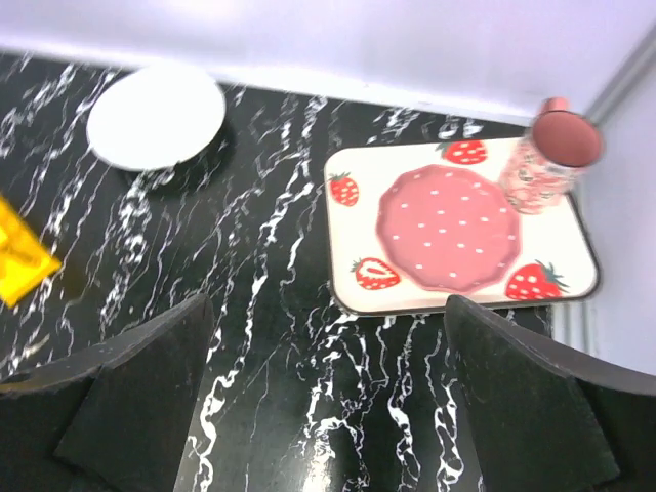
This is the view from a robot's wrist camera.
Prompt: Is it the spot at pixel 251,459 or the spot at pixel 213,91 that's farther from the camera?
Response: the spot at pixel 213,91

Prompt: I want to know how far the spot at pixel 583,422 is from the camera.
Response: 6.7 centimeters

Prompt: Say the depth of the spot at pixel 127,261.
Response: 55.4 centimeters

